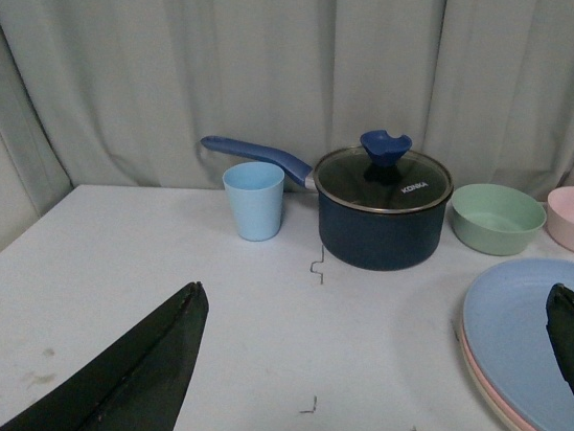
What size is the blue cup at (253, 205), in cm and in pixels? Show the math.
Actual size: about 10.2 cm
Opposite edges: (253, 162), (253, 240)
Apparent size = 240 - 162 = 78 px
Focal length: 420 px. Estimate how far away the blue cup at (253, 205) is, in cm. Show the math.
Depth = focal length * actual size / apparent size = 420 * 10.2 / 78 = 54.9 cm
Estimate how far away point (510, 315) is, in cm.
42.6
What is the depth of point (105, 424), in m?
0.064
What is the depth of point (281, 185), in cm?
53.3
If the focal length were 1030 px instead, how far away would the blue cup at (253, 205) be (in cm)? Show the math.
Depth = focal length * actual size / apparent size = 1030 * 10.2 / 78 = 134.7 cm
